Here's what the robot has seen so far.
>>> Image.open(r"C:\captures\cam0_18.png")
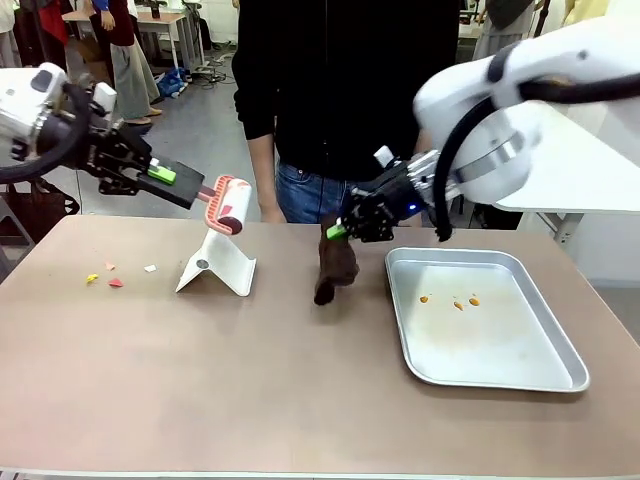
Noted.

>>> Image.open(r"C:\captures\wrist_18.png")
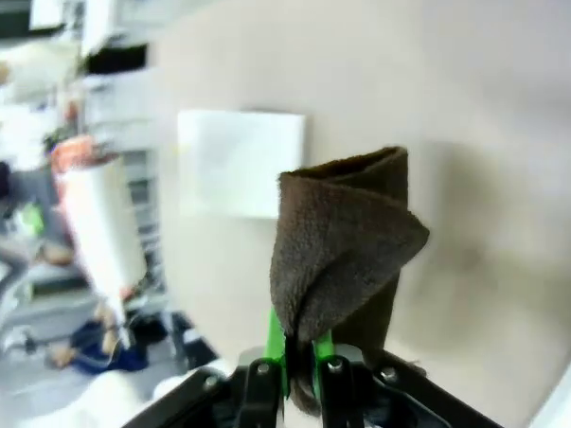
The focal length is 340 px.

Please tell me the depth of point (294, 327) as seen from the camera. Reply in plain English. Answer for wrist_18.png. The distance from the camera to point (294, 327) is 120 millimetres.
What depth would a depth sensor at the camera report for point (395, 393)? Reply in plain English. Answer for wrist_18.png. Relative to the camera, point (395, 393) sits at a depth of 86 millimetres.
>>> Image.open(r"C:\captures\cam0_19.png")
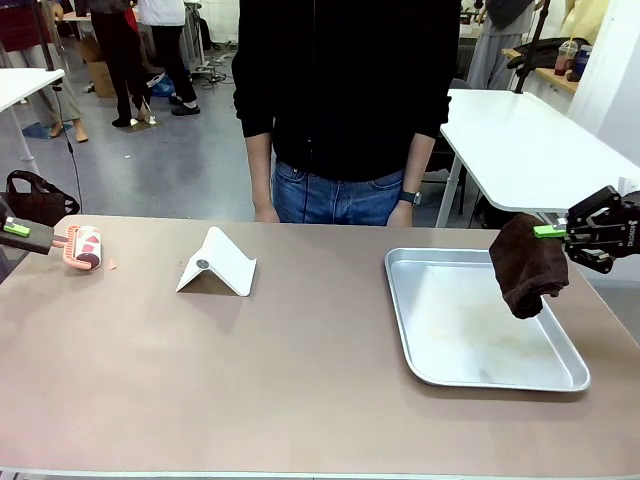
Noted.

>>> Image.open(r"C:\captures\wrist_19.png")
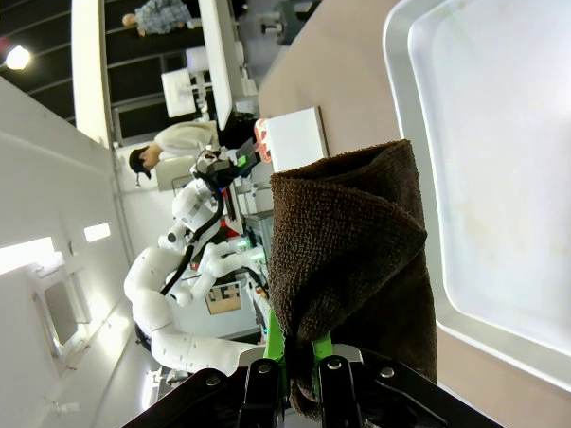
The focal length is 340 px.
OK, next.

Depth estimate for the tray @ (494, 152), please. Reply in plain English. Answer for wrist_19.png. The range from the camera to the tray @ (494, 152) is 270 millimetres.
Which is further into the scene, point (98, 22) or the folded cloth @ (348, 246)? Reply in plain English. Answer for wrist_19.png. Of point (98, 22) and the folded cloth @ (348, 246), the one with the larger depth is point (98, 22).
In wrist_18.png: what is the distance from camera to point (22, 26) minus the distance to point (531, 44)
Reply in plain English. Depth-wise, point (22, 26) exceeds point (531, 44) by 2725 millimetres.
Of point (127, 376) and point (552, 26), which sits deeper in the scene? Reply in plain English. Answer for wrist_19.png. Of the pair point (127, 376) and point (552, 26), the one farther out is point (127, 376).
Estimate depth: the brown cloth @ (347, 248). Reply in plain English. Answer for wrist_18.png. The brown cloth @ (347, 248) has a depth from the camera of 121 millimetres.
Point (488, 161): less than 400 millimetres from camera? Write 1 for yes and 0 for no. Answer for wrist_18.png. 1
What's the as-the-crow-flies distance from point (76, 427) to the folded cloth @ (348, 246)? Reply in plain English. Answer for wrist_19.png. Between point (76, 427) and the folded cloth @ (348, 246), the distance is 2972 millimetres.
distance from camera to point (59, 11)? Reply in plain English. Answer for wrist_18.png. Point (59, 11) lies at roughly 2968 millimetres from the camera.
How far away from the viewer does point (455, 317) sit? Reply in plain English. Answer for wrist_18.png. The estimated depth of point (455, 317) from the camera is 233 millimetres.
